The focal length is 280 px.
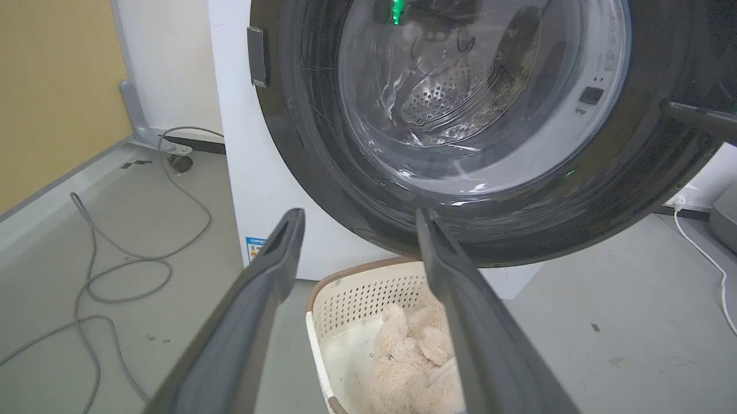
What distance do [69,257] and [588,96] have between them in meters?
1.050

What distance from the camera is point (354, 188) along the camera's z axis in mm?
430

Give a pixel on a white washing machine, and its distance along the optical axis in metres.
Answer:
(236, 173), 0.451 metres

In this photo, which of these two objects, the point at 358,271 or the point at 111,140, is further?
the point at 111,140

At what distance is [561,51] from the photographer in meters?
0.356

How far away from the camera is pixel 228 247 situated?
700mm

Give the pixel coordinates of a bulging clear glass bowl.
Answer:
(478,103)

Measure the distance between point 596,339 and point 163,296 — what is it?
0.972 metres

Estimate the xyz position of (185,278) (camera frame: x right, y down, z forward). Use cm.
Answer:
(-40.0, 17.1, 61.3)

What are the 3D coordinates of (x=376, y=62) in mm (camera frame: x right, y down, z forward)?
(13, -191, 385)

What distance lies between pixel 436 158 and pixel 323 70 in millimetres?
224

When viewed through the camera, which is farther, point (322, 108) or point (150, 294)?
point (150, 294)

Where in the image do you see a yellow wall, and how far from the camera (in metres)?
(58,86), 0.638 metres

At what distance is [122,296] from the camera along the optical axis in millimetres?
558

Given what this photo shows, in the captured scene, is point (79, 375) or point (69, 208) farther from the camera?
point (69, 208)

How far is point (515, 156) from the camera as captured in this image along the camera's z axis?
1.451 ft

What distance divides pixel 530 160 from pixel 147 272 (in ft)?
2.606

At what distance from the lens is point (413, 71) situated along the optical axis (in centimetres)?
40.0

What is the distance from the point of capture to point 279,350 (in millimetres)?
524

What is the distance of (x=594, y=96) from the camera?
380 millimetres
